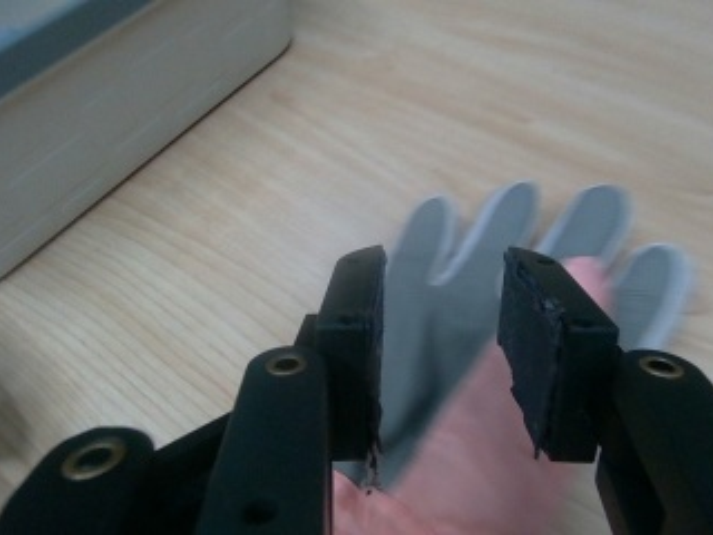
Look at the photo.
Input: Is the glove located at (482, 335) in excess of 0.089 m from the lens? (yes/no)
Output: Yes.
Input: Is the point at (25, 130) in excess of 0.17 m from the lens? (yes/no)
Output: Yes.
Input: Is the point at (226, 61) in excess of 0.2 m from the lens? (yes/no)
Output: Yes.
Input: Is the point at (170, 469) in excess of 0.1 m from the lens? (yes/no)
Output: No.
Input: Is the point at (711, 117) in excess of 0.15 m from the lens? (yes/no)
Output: Yes.
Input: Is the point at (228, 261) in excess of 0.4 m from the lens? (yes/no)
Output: No.
